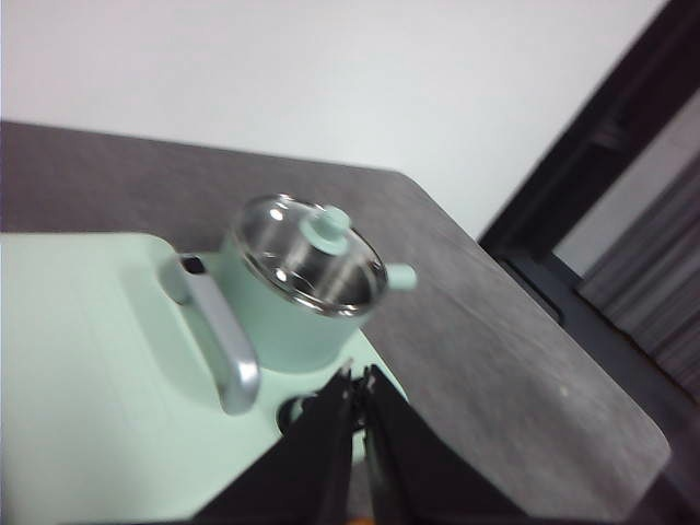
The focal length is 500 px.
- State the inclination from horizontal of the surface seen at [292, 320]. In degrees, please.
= 89
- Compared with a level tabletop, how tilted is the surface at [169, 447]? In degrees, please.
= 5
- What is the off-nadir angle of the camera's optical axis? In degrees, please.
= 60
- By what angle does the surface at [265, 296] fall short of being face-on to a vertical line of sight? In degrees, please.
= 90
